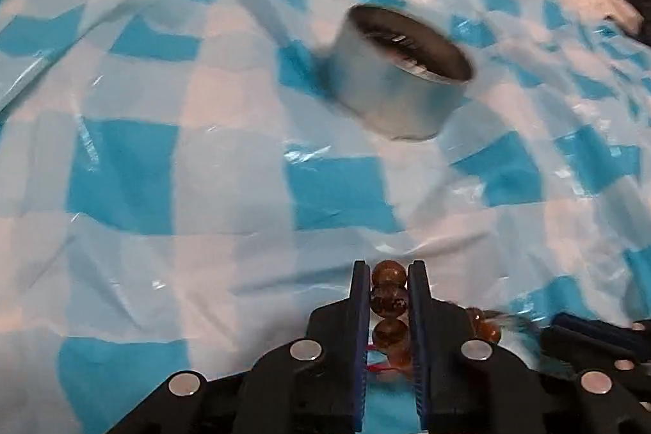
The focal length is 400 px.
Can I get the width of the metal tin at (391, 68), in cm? My estimate is 8.9 centimeters.
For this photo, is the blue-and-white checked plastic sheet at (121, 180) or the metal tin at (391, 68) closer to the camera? The blue-and-white checked plastic sheet is in front.
